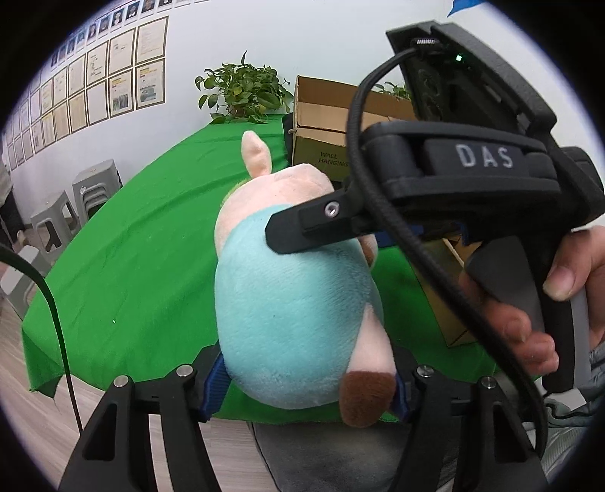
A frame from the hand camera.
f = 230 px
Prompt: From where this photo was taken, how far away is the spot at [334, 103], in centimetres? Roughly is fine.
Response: About 43 centimetres.

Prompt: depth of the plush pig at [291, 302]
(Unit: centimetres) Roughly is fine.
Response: About 8 centimetres.

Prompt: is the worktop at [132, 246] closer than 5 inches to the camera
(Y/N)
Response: N.

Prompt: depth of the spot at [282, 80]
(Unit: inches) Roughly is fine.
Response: About 37 inches.

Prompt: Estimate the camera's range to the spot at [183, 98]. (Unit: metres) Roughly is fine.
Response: About 0.90 metres.

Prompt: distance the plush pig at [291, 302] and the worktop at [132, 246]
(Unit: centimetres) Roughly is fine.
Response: About 24 centimetres.

